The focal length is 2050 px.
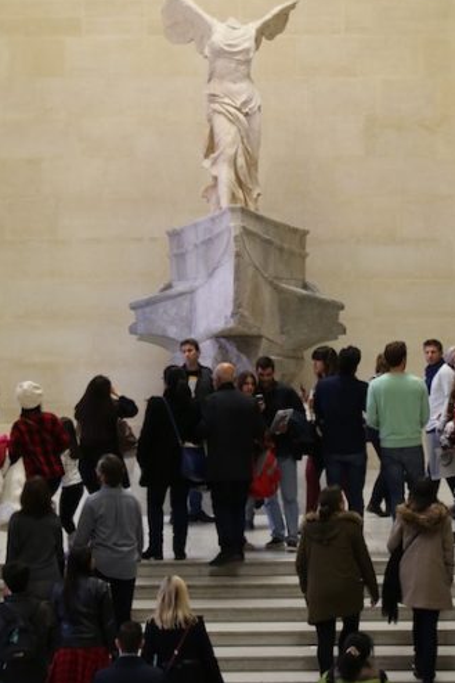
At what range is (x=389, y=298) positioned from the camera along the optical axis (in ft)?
69.1

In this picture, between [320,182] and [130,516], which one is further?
[320,182]

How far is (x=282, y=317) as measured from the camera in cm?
1856

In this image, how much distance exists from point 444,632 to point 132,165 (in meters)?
8.84

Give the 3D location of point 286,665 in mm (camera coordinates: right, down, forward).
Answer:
(379, 2059, 13238)

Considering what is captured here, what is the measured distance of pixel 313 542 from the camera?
12.3 metres

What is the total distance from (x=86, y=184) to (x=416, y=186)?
3412 millimetres

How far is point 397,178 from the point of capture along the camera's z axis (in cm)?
2108

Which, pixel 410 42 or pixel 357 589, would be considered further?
pixel 410 42

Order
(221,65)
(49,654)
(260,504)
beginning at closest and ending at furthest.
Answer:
(49,654), (260,504), (221,65)

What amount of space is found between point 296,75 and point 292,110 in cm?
36

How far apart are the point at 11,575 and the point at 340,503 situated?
200 centimetres

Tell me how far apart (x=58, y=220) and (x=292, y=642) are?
8.53 metres

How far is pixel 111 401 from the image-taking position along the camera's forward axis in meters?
14.3

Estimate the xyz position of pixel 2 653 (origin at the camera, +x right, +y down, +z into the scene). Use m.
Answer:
(-1.25, 1.72, 11.48)

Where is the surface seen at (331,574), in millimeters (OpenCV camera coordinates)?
(612, 1368, 12221)

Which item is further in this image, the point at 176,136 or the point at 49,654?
the point at 176,136

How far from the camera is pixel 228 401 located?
13.8 metres

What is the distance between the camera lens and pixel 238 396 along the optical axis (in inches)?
544

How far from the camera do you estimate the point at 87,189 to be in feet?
69.3

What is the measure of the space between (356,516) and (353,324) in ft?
29.1

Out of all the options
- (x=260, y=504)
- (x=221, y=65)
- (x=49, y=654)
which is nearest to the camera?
(x=49, y=654)

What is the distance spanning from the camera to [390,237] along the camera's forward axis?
2107 cm
